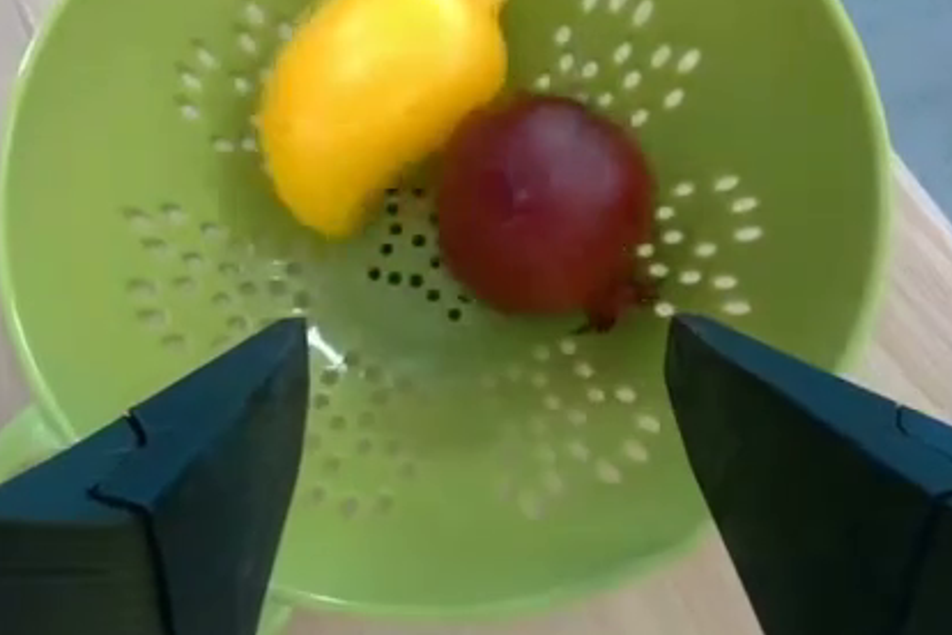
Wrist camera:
If I stand where the camera is, which way do I move my hand to go from the yellow fruit located at (373, 81) to the dark red round fruit located at (543, 205), left or right?
right
Between the dark red round fruit located at (543, 205) and the yellow fruit located at (373, 81), which would max() with key set to pixel x return, the yellow fruit located at (373, 81) or the dark red round fruit located at (543, 205)?
the dark red round fruit
